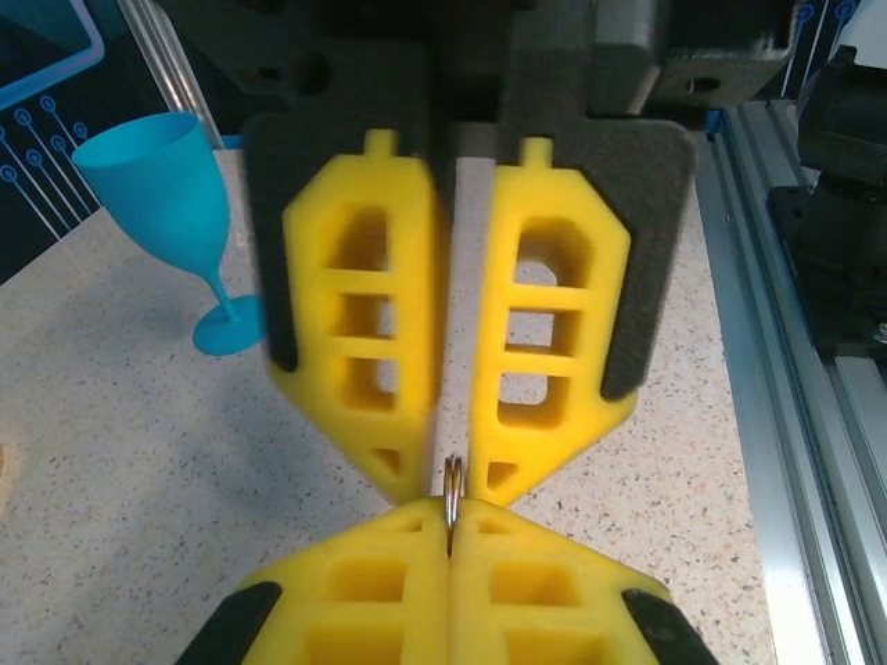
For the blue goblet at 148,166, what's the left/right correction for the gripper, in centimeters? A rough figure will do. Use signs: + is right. -18
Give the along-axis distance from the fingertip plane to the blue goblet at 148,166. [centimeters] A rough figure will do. 26
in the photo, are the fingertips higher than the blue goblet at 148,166 no
